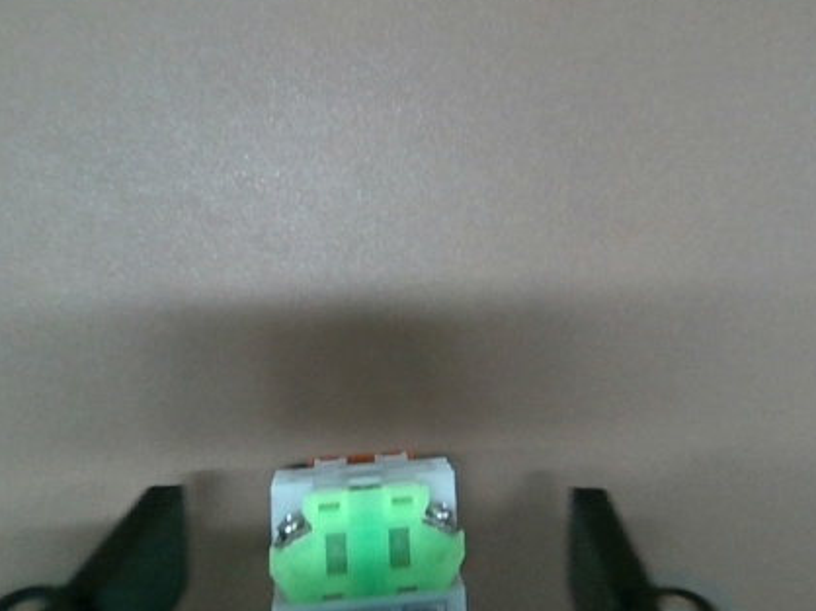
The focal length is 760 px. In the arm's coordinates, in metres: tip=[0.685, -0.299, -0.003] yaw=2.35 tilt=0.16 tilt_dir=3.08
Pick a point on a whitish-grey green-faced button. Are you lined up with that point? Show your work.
Whitish-grey green-faced button: at (369, 574)
Spot straight below the gripper: (378, 515)
Gap right in the image: about -0.003 m
Gap up in the image: about -0.006 m
Image right, in the arm's axes = (cos(yaw), sin(yaw)) = (cos(2.35), sin(2.35)) = (-0.703, 0.711)
Image up, in the arm's axes = (-sin(yaw), cos(yaw)) = (-0.711, -0.703)
Move = gap right * image right + gap up * image up = -0.003 * (-0.703, 0.711) + (-0.006) * (-0.711, -0.703) = (0.006, 0.002) m
Target = tip + move = (0.685, -0.299) + (0.006, 0.002) = (0.691, -0.297) m
Distance to move = sqrt(0.006^2 + 0.002^2) = 0.006 m
Lined up (within 0.02 m)? 0.006 < 0.02, so yes
